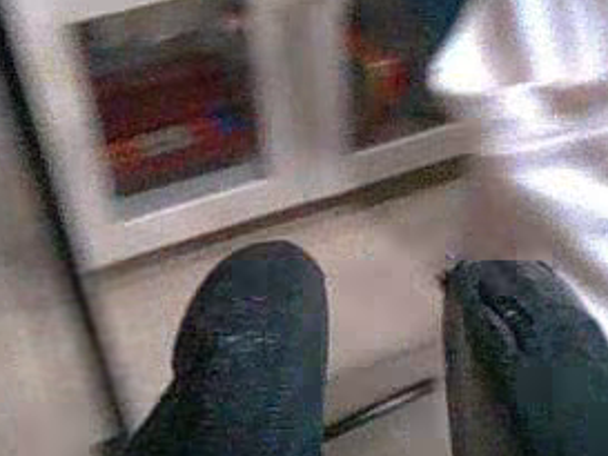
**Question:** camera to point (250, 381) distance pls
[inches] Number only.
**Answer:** 2.8

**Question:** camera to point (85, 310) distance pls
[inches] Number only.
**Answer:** 28.4

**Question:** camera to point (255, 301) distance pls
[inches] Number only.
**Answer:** 3.2

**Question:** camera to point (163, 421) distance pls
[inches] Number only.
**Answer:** 2.8

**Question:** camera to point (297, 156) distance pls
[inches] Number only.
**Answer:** 48.6

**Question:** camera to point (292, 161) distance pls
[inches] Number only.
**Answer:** 48.7

